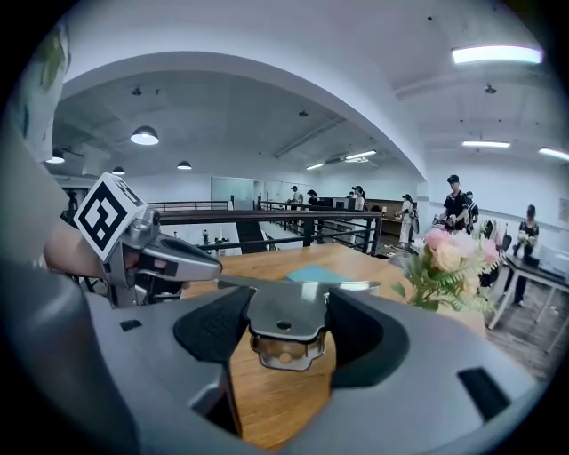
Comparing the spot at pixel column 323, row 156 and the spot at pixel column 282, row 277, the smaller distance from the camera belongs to the spot at pixel column 282, row 277.
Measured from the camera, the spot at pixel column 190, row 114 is 2.4 metres away.
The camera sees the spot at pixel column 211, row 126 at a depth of 3.2 metres.
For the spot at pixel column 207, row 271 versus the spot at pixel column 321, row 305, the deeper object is the spot at pixel column 207, row 271.
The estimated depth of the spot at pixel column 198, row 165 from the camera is 4.5 metres.
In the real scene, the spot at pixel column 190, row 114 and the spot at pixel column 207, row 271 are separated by 4.4 metres, point to point.
